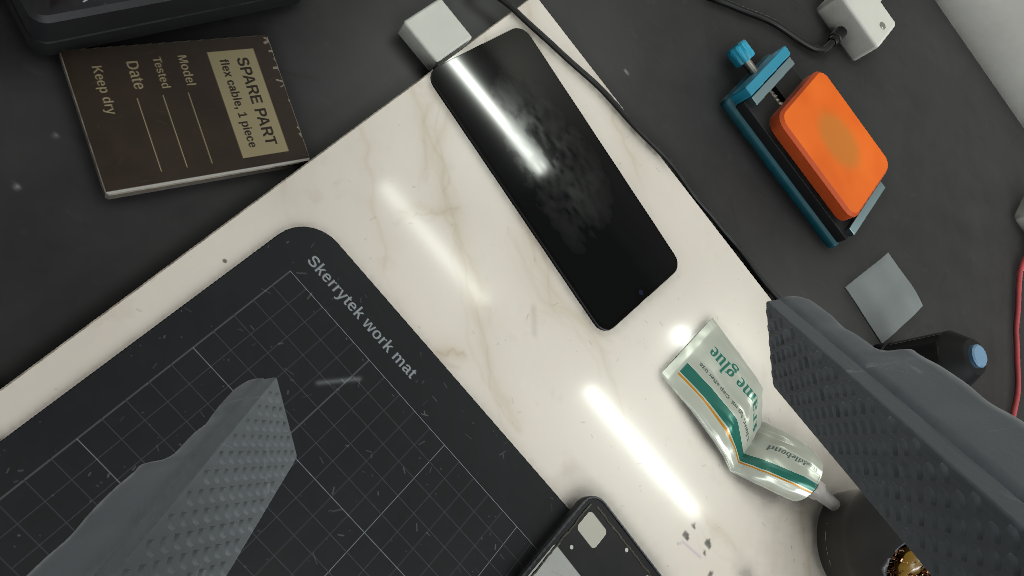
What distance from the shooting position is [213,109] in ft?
1.10

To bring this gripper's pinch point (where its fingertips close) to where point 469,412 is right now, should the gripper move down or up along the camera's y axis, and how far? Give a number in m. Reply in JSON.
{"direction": "down", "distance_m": 0.031}

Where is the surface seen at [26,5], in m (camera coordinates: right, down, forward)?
(-0.179, -0.104, 0.287)

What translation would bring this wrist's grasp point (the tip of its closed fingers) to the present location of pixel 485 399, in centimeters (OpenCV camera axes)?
(-1.6, 2.7, 15.2)

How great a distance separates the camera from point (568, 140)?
419 millimetres

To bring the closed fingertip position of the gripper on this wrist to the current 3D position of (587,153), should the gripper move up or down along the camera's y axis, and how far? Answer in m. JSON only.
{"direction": "up", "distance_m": 0.098}

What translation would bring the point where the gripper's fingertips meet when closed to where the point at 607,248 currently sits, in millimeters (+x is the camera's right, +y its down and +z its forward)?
(47, -46, 207)

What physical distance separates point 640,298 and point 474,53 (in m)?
0.15

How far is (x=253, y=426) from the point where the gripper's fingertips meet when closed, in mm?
69

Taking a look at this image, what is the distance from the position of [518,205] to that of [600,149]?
2.68 inches

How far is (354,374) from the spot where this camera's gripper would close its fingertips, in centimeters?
14.2

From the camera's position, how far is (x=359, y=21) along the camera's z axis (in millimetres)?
387

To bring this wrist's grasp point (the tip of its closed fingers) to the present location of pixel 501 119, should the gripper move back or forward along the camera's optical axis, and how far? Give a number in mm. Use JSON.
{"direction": "forward", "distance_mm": 194}

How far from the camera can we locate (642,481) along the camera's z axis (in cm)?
39.0

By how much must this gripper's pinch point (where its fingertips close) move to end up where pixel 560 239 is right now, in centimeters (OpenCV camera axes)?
(2.2, -5.0, 19.3)

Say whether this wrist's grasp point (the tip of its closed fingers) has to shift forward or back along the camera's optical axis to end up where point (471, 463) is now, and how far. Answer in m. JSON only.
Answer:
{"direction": "forward", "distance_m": 0.138}

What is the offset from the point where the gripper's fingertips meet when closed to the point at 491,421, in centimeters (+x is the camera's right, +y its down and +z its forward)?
(-1.3, 3.6, 14.8)

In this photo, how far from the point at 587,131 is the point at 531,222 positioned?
0.07 metres

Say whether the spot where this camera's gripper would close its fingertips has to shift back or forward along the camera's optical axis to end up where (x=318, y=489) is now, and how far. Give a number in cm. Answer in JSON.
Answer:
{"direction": "forward", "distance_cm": 10.3}

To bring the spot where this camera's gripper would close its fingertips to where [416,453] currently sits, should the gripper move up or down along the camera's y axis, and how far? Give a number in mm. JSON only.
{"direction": "down", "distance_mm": 46}
